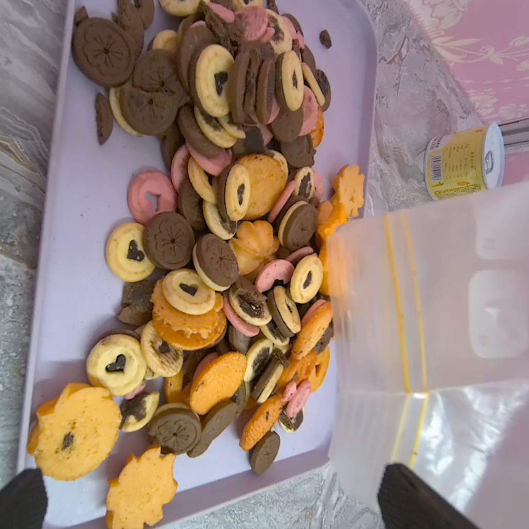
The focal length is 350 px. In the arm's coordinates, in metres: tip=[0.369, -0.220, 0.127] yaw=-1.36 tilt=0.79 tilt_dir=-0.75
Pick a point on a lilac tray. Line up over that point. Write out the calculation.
Lilac tray: pixel (79, 291)
Where the gripper would land: (87, 387)
Offset right in the picture ≈ 0.001 m
Offset up in the picture ≈ 0.044 m
Picture right, in the arm's axes = (cos(yaw), sin(yaw)) = (cos(-1.36), sin(-1.36)) = (0.209, -0.978)
Picture up, in the arm's axes = (-sin(yaw), cos(yaw)) = (0.978, 0.209)
Move = offset right · picture right + offset up · picture up = 0.001 · (0.209, -0.978) + 0.044 · (0.978, 0.209) = (0.043, 0.008) m
Target = tip + move = (0.369, -0.220) + (0.043, 0.008) = (0.412, -0.212) m
Distance to move = √(0.043² + 0.008²) = 0.044 m
Already lined up (within 0.02 m)? 0.044 ≥ 0.02, so no
